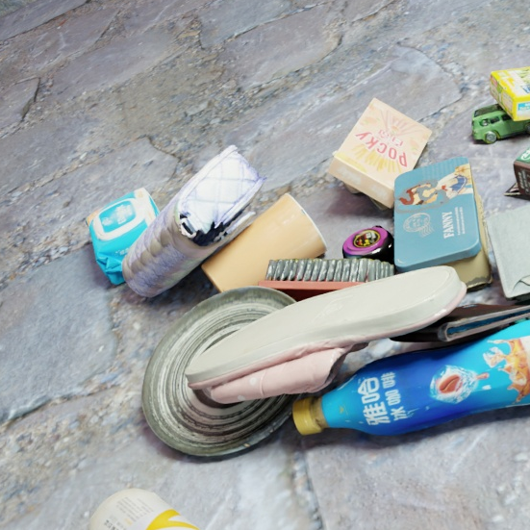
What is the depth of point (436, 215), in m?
0.86
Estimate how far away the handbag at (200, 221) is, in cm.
97.8
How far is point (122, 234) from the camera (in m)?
1.08
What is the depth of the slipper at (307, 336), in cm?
74.2
